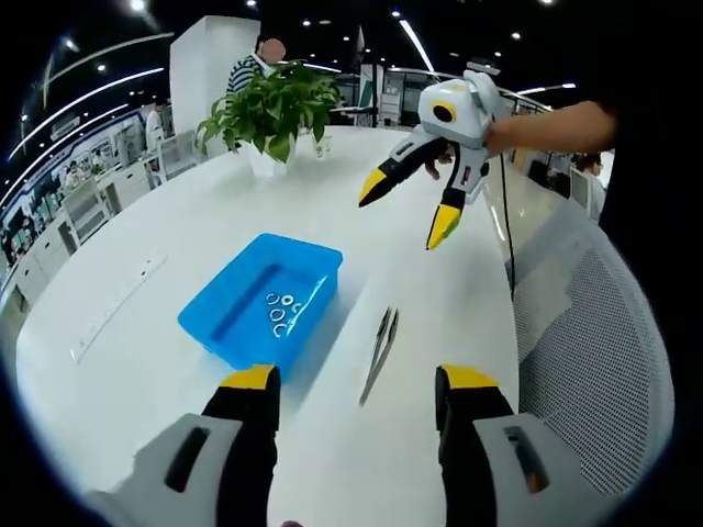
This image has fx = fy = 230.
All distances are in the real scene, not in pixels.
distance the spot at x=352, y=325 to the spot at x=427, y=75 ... 654.3 cm
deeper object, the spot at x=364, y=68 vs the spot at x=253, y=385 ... The spot at x=364, y=68
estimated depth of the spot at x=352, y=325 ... 25.3 cm
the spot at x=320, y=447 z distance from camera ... 15.0 cm
